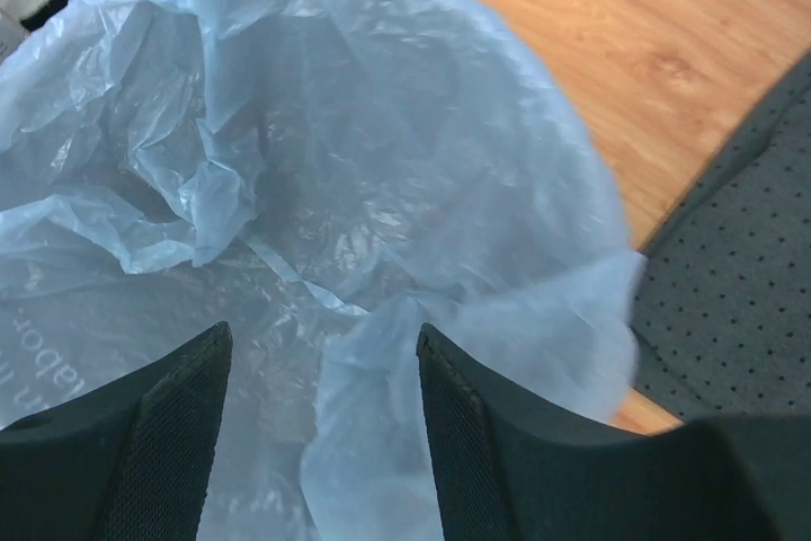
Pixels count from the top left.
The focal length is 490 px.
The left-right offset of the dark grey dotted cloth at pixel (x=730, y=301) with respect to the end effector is 13 in to the right.
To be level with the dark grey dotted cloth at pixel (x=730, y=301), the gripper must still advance 7 in.
